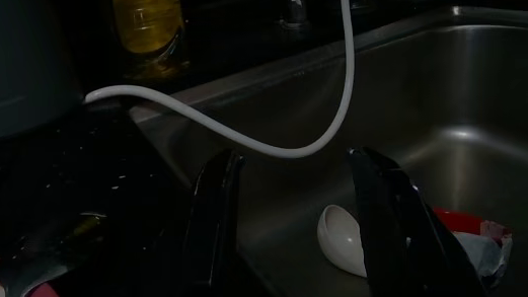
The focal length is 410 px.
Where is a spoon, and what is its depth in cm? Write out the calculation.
Position in the image: (337, 232)
Edge pixels: (334, 205), (344, 269)
Span in pixels = √((344 - 334)² + (269 - 205)²) = 65 px
Actual span ≈ 6.9 cm
Distance = focal length · actual span / span in pixels = 410 · 6.9 / 65 = 43.5 cm
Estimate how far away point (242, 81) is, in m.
0.462
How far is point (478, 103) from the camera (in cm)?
57.9
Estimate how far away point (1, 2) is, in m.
0.315
